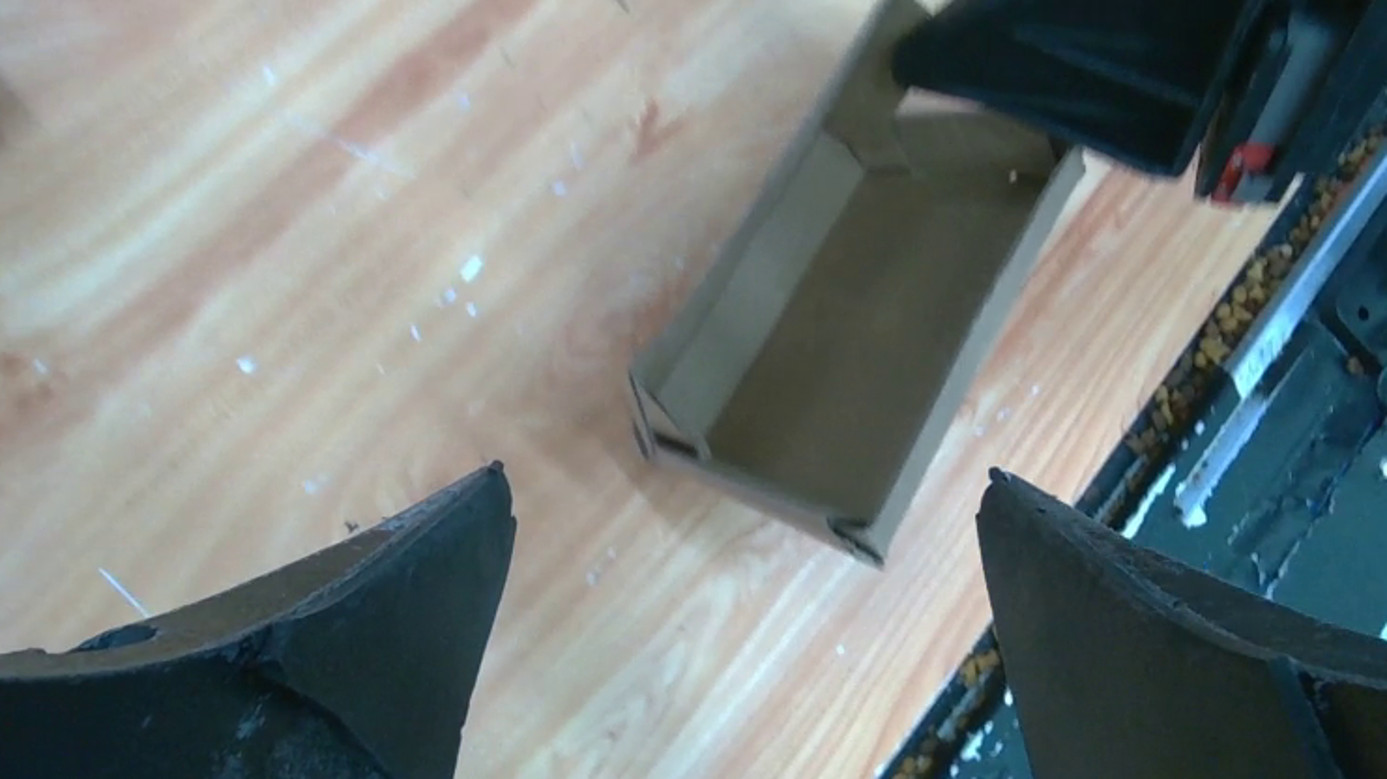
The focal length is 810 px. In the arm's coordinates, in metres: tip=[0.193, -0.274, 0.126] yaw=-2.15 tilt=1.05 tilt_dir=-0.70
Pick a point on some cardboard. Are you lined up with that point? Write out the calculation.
Cardboard: pixel (802, 377)
Going straight down, the gripper lands at: (667, 493)
Offset right in the image: about 0.040 m
Offset up in the image: about 0.037 m
Image right, in the arm's axes = (cos(yaw), sin(yaw)) = (cos(-2.15), sin(-2.15)) = (-0.547, -0.837)
Image up, in the arm's axes = (-sin(yaw), cos(yaw)) = (0.837, -0.547)
Move = offset right * image right + offset up * image up = 0.040 * (-0.547, -0.837) + 0.037 * (0.837, -0.547) = (0.009, -0.054) m
Target = tip + move = (0.193, -0.274) + (0.009, -0.054) = (0.202, -0.328) m
Length of the move = sqrt(0.009^2 + (-0.054)^2) = 0.055 m
Lined up (within 0.02 m)? 0.055 >= 0.02, so no
